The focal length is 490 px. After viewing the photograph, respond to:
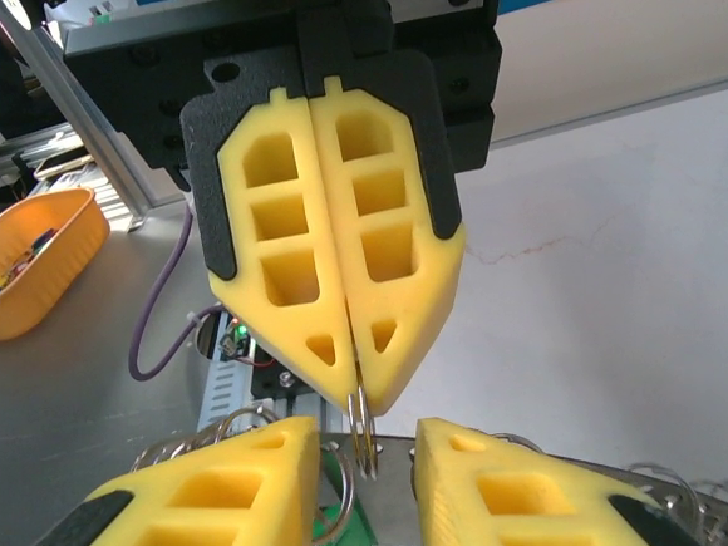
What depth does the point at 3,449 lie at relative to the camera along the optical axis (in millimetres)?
455

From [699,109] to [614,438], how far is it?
1.502ft

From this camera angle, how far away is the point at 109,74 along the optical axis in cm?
10.7

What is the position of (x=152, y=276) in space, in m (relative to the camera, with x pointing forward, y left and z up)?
(0.605, 0.261, -0.005)

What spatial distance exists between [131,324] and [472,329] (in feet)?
1.222

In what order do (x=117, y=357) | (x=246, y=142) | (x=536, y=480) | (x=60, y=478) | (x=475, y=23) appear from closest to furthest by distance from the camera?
(x=536, y=480), (x=246, y=142), (x=475, y=23), (x=60, y=478), (x=117, y=357)

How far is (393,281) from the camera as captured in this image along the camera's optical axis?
0.303 ft

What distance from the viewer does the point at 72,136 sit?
1042 mm

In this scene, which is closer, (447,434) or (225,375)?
(447,434)

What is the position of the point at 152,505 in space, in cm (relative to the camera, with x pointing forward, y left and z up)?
(6.2, 2.7, -2.9)

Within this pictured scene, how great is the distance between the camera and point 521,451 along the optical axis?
0.077 metres

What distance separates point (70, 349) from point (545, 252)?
512mm

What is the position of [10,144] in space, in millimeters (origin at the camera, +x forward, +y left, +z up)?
(1092, 799, 289)

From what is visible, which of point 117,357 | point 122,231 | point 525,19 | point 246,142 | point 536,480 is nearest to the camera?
point 536,480

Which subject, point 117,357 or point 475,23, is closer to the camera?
point 475,23

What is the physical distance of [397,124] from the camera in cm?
9.6

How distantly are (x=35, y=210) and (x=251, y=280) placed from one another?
78.3 centimetres

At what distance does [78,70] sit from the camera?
0.105 metres

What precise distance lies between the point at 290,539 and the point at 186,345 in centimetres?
46.8

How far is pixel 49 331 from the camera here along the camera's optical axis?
0.573 meters

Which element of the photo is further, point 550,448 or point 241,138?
point 550,448

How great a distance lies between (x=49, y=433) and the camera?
45.6cm

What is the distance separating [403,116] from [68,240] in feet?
2.126
